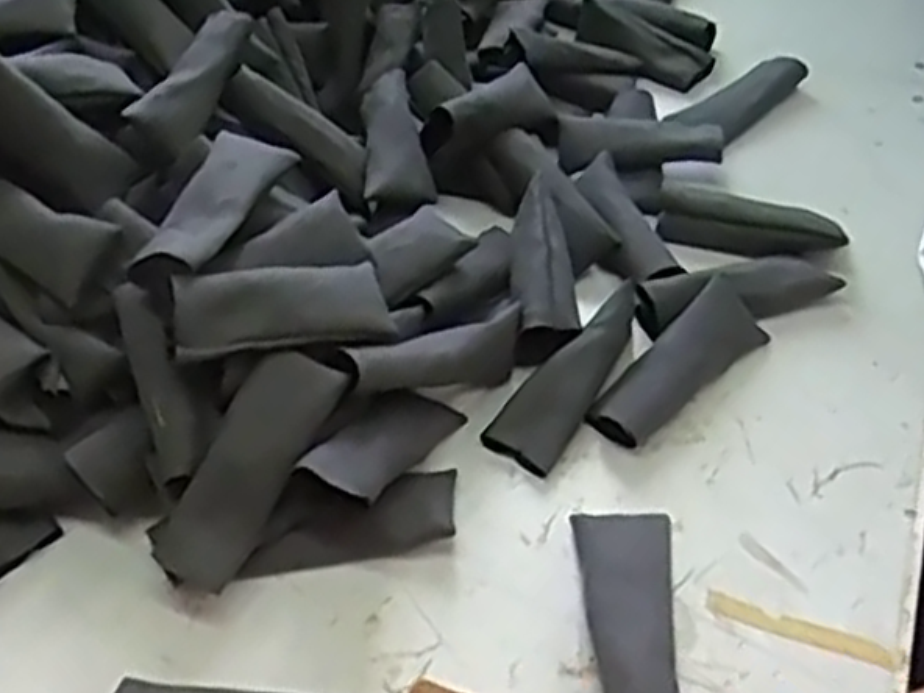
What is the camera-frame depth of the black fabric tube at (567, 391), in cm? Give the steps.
Edges: (633, 283), (497, 453)
Real size across the line of sight: about 10.9 cm
Size in the image = sqrt((633 - 497)^2 + (453 - 283)^2) = 218 px
Focal length: about 1040 px
Depth = focal length * real size / size in the image = 1040 * 10.9 / 218 = 52.0 cm
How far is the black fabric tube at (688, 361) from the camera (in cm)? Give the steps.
Edges: (741, 298), (608, 439)
Real size across the line of sight: about 9.7 cm
Size in the image = sqrt((741 - 608)^2 + (439 - 298)^2) = 194 px
Depth = focal length * real size / size in the image = 1040 * 9.7 / 194 = 52.0 cm
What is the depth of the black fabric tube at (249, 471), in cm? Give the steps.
Edges: (316, 361), (178, 582)
Real size across the line of sight: about 11.7 cm
Size in the image = sqrt((316 - 178)^2 + (582 - 361)^2) = 261 px
Depth = focal length * real size / size in the image = 1040 * 11.7 / 261 = 46.6 cm
